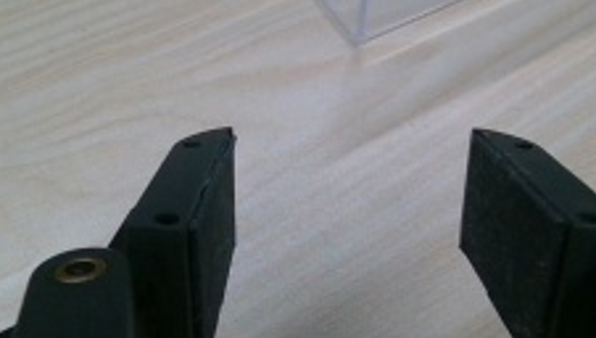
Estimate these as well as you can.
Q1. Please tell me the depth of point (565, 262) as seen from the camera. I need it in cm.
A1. 7.7

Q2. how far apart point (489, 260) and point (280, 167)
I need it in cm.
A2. 7.0

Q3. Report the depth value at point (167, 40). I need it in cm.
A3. 18.0

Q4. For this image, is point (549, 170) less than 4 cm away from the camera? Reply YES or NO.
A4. NO.

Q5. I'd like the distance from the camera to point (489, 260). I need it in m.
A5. 0.101

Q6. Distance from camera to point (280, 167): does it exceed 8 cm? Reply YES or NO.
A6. YES.

